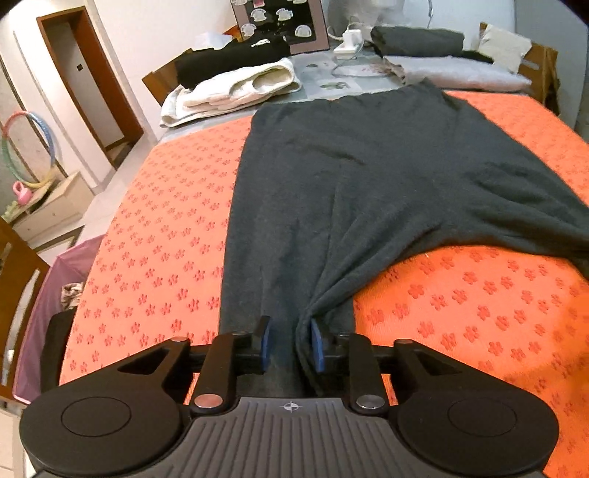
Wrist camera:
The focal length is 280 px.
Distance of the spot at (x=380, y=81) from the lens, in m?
0.436 m
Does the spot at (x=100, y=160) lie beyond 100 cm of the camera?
yes
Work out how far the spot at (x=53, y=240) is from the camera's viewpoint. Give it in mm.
1942 mm
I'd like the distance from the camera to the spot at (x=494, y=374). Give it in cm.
12.5 cm
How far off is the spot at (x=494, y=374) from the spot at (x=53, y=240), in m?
3.046 m
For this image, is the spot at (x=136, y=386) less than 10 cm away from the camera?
yes
